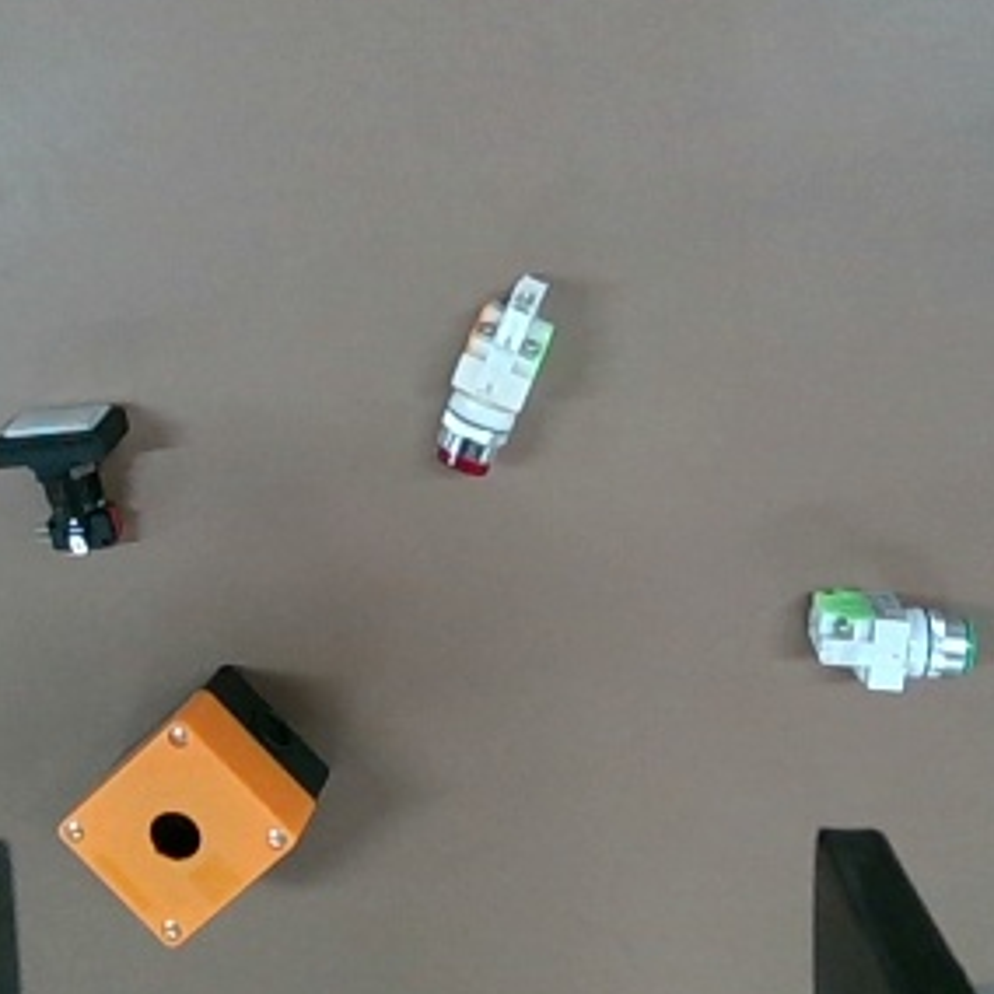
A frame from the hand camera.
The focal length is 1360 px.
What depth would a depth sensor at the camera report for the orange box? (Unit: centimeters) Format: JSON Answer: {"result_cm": 55.6}
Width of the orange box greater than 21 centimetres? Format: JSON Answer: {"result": false}
